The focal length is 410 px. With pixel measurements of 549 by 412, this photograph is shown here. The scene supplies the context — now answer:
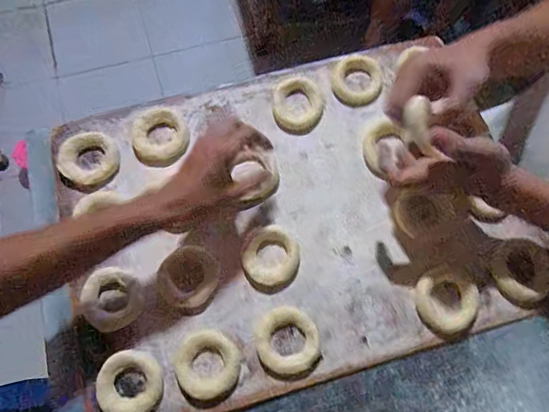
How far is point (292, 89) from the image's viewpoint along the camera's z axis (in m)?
0.59

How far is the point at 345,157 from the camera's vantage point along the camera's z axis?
0.56m

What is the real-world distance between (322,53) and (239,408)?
50.3 centimetres

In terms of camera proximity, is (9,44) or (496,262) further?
(496,262)

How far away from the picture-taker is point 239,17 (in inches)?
19.00

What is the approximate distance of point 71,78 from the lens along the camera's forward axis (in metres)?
0.54

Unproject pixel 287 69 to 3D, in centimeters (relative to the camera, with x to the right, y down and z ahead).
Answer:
(2.0, -20.2, 60.7)

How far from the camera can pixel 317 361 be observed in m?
0.47

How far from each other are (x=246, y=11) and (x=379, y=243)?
0.32 m

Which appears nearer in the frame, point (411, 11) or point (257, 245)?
point (257, 245)

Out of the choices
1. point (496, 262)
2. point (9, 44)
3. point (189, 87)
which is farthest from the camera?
point (189, 87)

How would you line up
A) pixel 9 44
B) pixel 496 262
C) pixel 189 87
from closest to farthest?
pixel 9 44 → pixel 496 262 → pixel 189 87

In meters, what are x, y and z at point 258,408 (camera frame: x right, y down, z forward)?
(-0.018, 0.232, 0.457)

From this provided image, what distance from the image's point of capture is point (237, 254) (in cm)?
50.2

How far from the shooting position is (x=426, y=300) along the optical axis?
0.50 metres

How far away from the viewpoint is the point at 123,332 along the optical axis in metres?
0.47

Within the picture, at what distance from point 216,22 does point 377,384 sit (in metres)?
0.46

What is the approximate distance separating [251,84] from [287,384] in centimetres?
40.7

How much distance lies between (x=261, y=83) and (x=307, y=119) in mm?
90

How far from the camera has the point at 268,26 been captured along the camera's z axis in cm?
52.2

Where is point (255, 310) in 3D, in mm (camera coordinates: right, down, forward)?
(-23, 127, 486)

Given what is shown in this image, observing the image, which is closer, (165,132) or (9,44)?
(9,44)

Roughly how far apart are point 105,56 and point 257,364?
1.367 feet
